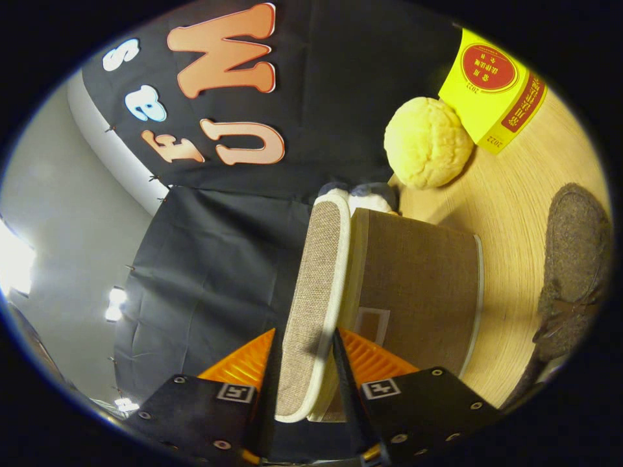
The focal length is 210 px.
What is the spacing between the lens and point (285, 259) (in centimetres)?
97.0

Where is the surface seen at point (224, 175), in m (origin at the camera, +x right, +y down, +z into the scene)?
(-0.424, -0.333, 0.956)

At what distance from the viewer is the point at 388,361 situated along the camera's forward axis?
0.08m

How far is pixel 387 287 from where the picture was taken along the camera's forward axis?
0.532 feet

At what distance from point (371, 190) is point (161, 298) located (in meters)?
1.10

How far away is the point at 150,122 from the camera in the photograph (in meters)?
0.56

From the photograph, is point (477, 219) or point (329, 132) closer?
point (477, 219)

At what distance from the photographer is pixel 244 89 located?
42.6 centimetres

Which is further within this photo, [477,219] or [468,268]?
[477,219]

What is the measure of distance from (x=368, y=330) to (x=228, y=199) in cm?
112.2

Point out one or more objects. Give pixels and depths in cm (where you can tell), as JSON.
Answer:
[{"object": "brown fabric box", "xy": [418, 285], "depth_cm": 16.7}, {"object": "yellow carton", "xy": [493, 87]}, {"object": "grey-brown fuzzy shoe", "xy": [574, 272]}, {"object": "black cloth wall", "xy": [220, 259], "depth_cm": 96.2}, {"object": "round yellow bun-shaped toy", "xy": [428, 143], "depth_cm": 21.7}, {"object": "wooden table", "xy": [516, 214]}]

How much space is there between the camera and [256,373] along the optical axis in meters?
0.07

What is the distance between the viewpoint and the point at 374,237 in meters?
0.17

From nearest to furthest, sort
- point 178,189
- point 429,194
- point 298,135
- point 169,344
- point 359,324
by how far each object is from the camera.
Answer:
point 359,324 < point 429,194 < point 298,135 < point 169,344 < point 178,189

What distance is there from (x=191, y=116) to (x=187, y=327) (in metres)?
1.03

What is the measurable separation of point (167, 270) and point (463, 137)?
4.114 ft

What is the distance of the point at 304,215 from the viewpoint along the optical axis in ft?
3.38

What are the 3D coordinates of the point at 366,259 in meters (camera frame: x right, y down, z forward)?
(0.045, 0.024, 0.167)
